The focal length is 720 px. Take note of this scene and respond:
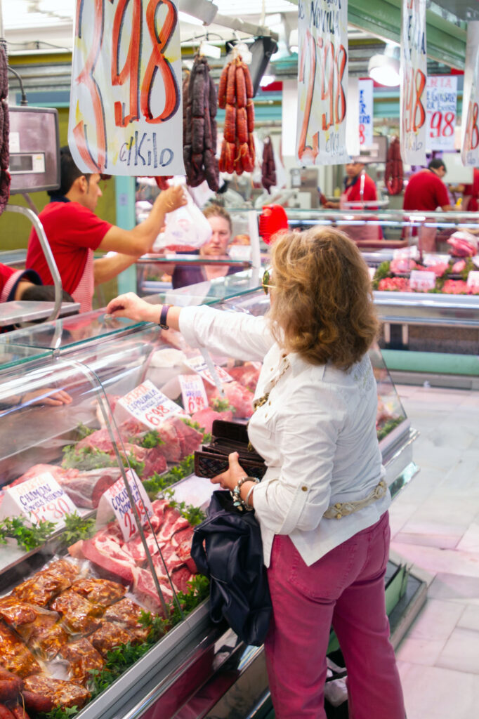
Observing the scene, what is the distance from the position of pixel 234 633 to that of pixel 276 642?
0.77 feet

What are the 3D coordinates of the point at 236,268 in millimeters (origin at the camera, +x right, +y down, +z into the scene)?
(-32, -926, 7383)

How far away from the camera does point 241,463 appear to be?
87.7 inches

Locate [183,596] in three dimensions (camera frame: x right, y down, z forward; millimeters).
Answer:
(-173, 736, 2252)

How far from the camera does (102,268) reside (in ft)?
16.3

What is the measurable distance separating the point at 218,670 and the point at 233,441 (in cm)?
71

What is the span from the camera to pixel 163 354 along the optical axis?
9.91 feet

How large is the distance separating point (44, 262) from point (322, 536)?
2958mm

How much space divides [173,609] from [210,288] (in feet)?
5.86

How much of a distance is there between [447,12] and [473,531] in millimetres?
4344

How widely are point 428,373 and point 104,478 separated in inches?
226

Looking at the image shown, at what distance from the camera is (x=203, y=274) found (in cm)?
729

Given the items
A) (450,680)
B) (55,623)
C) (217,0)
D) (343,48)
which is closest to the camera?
(55,623)

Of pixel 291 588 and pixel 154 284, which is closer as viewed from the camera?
pixel 291 588

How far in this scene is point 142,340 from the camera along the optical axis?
284 centimetres

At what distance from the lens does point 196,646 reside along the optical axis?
215 cm

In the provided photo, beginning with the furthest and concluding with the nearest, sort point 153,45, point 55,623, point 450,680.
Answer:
1. point 450,680
2. point 153,45
3. point 55,623

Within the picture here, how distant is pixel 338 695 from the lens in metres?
2.60

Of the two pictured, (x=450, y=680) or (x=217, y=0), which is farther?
(x=217, y=0)

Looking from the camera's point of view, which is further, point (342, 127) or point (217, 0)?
point (217, 0)

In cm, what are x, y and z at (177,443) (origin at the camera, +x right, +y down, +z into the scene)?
(-25, 33, 289)

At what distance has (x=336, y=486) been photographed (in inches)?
80.0

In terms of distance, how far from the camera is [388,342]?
764cm
